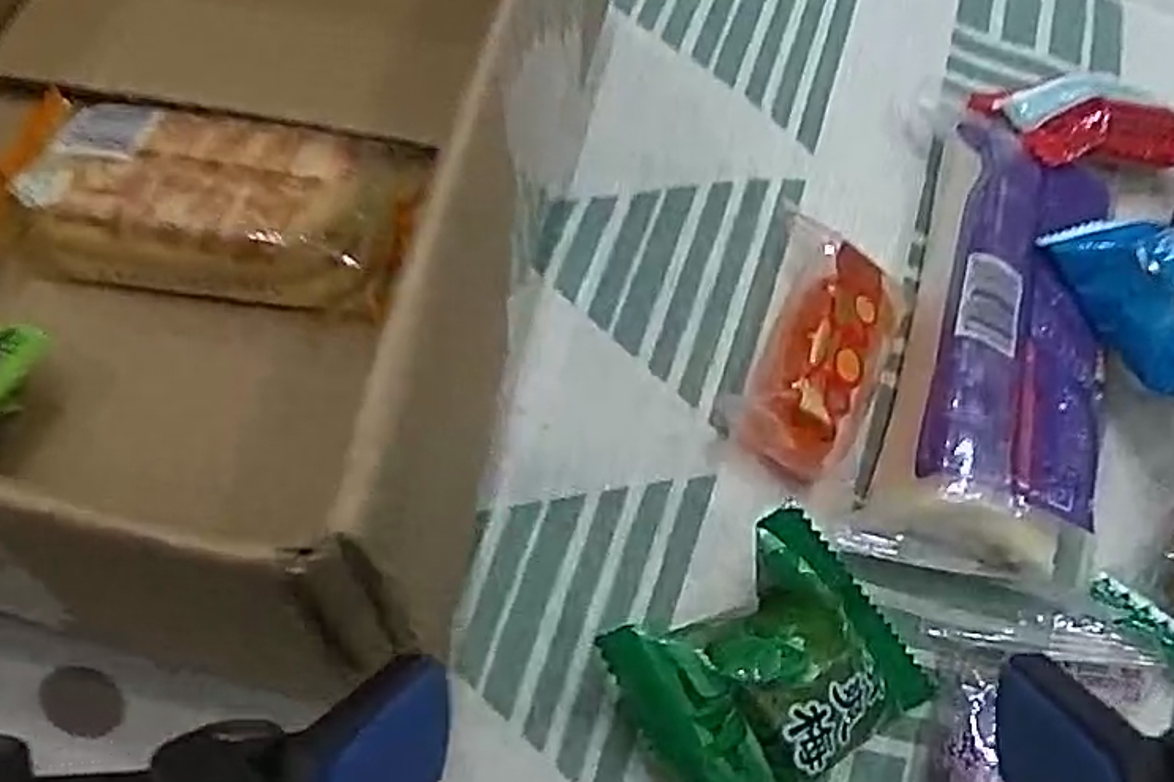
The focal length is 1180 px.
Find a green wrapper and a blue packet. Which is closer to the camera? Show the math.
Green wrapper: at (749, 705), depth ≈ 19.8 cm
Blue packet: at (1162, 299), depth ≈ 24.7 cm
Depths: 19.8 < 24.7
Closer to the camera: green wrapper
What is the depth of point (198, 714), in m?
0.202
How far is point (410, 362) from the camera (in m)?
0.137
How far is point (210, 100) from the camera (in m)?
0.249
